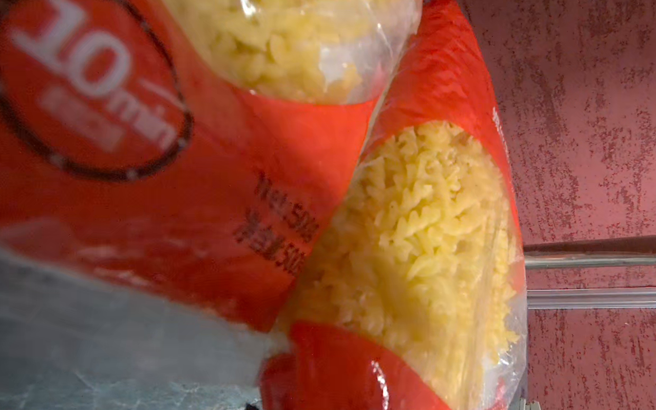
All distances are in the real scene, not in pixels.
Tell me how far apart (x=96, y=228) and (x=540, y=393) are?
2.928 ft

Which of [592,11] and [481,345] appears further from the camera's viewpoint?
[592,11]

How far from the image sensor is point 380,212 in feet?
0.343

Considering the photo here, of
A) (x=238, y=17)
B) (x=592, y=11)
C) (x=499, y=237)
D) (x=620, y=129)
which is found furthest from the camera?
(x=620, y=129)

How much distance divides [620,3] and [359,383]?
0.397 m

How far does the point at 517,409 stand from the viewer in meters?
0.576

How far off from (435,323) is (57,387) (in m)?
0.125

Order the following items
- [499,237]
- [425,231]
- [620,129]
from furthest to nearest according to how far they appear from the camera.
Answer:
1. [620,129]
2. [499,237]
3. [425,231]

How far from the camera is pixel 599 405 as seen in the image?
608mm

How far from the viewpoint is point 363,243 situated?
0.099 m

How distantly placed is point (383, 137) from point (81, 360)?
0.126 m

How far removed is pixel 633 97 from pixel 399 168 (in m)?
0.409

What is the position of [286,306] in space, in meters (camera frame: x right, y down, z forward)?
(-0.010, 0.025, 0.094)

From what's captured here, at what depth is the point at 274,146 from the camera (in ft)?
0.254

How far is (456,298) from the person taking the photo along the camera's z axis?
0.341 ft

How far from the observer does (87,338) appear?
13.9 cm

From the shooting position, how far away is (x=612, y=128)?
387 mm

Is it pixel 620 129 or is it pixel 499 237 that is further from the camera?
pixel 620 129

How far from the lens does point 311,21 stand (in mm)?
92

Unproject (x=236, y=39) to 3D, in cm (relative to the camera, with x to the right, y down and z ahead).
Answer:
(-1.7, -3.0, 7.7)

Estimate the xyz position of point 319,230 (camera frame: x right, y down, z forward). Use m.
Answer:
(-0.001, 0.006, 0.091)

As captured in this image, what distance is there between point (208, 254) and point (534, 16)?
391mm

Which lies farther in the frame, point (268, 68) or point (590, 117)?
point (590, 117)
